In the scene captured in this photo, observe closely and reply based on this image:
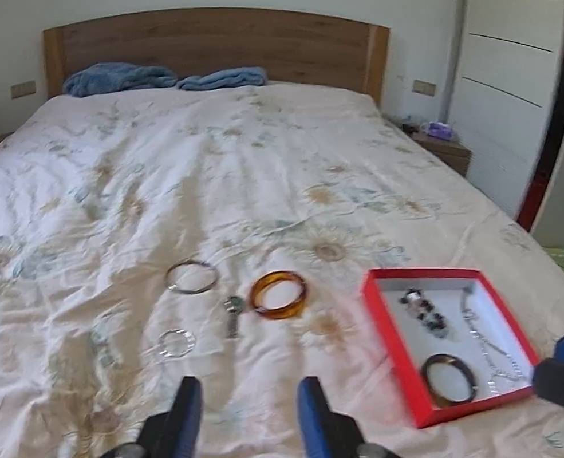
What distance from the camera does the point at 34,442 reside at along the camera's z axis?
205mm

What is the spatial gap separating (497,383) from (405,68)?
2.032 m

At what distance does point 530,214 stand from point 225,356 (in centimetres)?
175.5

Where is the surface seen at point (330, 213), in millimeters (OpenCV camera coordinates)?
(88, -30, 638)

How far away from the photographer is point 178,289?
1.431 ft

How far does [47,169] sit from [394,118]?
191.5 cm

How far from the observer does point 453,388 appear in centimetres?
33.6

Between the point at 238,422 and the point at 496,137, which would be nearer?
the point at 238,422

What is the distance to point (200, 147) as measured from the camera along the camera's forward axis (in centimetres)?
88.6

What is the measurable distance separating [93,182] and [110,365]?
488 mm

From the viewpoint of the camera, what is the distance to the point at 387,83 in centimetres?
196.3

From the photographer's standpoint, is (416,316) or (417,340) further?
(416,316)

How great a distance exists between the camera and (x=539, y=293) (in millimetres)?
495

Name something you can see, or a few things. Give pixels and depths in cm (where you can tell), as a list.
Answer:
- key-like charm (232,315): 40.9 cm
- thin silver bangle (190,278)
- small clear ring (175,345)
- amber bangle (278,296)
- bed (118,184): 69.3 cm
- wooden headboard (215,49): 164.5 cm

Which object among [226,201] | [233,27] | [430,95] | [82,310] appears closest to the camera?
[82,310]

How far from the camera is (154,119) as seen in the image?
1.109 metres

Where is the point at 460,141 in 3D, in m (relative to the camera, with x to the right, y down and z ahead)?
(1.096, -0.583, 1.942)

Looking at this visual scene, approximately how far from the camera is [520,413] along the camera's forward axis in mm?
305
